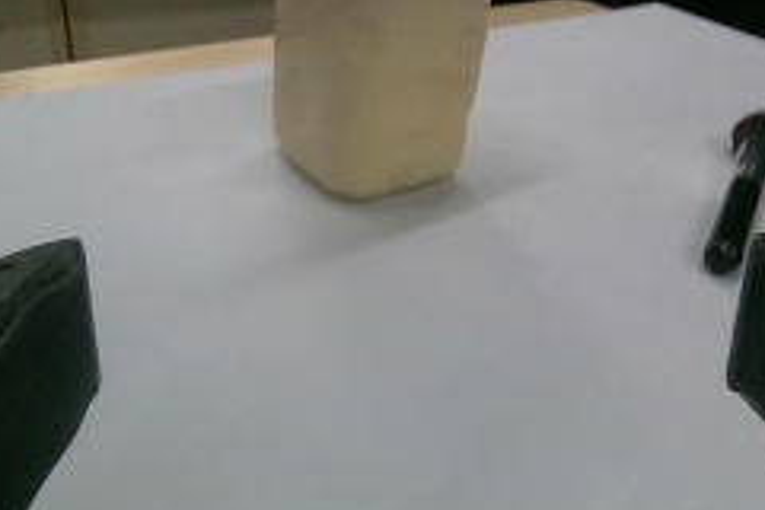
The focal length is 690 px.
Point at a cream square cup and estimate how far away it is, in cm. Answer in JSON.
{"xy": [384, 23], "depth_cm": 28.0}
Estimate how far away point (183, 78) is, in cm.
44.3
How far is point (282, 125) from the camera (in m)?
0.350
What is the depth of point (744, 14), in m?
1.121
